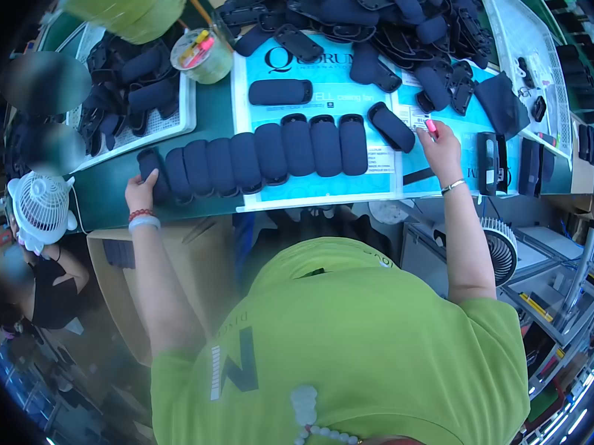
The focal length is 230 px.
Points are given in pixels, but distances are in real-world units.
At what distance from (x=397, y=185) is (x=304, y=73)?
308 millimetres

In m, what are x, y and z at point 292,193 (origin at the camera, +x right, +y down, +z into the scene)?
(-0.010, -0.059, 0.465)

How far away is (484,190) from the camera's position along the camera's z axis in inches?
16.07

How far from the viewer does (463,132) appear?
0.42 meters

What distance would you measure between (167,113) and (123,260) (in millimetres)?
467

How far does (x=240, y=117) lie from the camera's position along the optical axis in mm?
412

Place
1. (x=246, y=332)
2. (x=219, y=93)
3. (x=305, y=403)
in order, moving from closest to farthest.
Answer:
(x=305, y=403), (x=246, y=332), (x=219, y=93)

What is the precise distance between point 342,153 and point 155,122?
41.3cm

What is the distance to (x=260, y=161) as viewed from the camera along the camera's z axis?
42.6 centimetres

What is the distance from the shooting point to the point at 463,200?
0.30 meters

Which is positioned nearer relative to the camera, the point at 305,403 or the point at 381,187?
the point at 305,403

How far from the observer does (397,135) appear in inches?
15.82

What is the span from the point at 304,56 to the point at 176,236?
1.524 feet

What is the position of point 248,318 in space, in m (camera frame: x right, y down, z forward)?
(-0.049, 0.094, 0.207)

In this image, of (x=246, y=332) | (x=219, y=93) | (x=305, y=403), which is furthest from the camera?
(x=219, y=93)

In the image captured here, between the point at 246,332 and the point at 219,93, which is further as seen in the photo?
the point at 219,93

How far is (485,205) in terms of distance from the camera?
111.6cm

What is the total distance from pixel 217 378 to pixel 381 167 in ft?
1.50

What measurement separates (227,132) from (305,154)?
0.549 feet

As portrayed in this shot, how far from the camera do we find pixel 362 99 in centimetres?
39.7

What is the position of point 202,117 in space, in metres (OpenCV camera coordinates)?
(-0.198, -0.215, 0.405)

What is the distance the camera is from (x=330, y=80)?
38.8cm

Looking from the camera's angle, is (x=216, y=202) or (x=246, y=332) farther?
(x=216, y=202)
